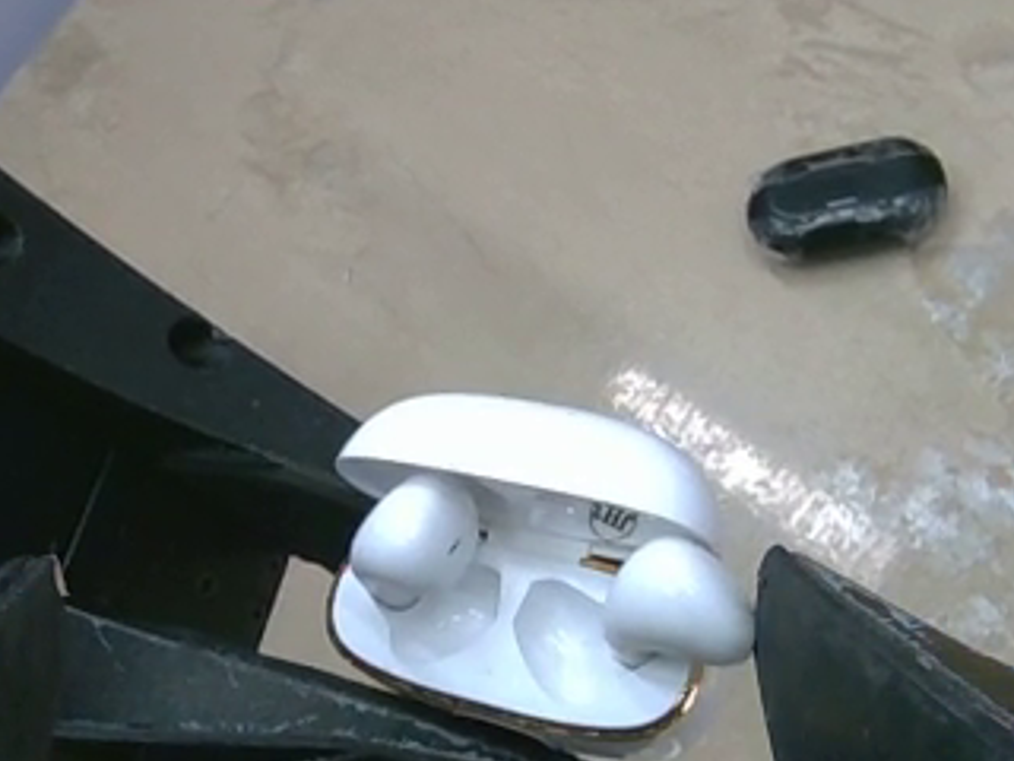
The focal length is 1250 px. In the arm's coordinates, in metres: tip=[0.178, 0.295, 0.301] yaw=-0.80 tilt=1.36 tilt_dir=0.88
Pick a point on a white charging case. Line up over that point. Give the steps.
White charging case: at (575, 489)
Spot straight below the gripper: (470, 626)
Error right in the image ≈ 0.020 m
Error up in the image ≈ 0.010 m
Image right, in the arm's axes = (cos(yaw), sin(yaw)) = (cos(-0.80), sin(-0.80)) = (0.697, -0.717)
Image up, in the arm's axes = (-sin(yaw), cos(yaw)) = (0.717, 0.697)
Move = error right × image right + error up × image up = 0.020 × (0.697, -0.717) + 0.010 × (0.717, 0.697) = (0.021, -0.007) m
New position = tip + move = (0.178, 0.295) + (0.021, -0.007) = (0.199, 0.288) m
Distance to move = √(0.021² + (-0.007)²) = 0.022 m
Lined up already (within 0.02 m)? 0.022 ≥ 0.02, so no
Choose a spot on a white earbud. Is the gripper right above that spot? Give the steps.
White earbud: at (676, 600)
Spot straight below the gripper: (470, 626)
Error right in the image ≈ 0.029 m
Error up in the image ≈ -0.003 m
Image right, in the arm's axes = (cos(yaw), sin(yaw)) = (cos(-0.80), sin(-0.80)) = (0.697, -0.717)
Image up, in the arm's axes = (-sin(yaw), cos(yaw)) = (0.717, 0.697)
Move = error right × image right + error up × image up = 0.029 × (0.697, -0.717) + (-0.003) × (0.717, 0.697) = (0.018, -0.023) m
New position = tip + move = (0.178, 0.295) + (0.018, -0.023) = (0.196, 0.272) m
Distance to move = √(0.018² + (-0.023)²) = 0.029 m
Lined up (within 0.02 m)? 0.029 ≥ 0.02, so no
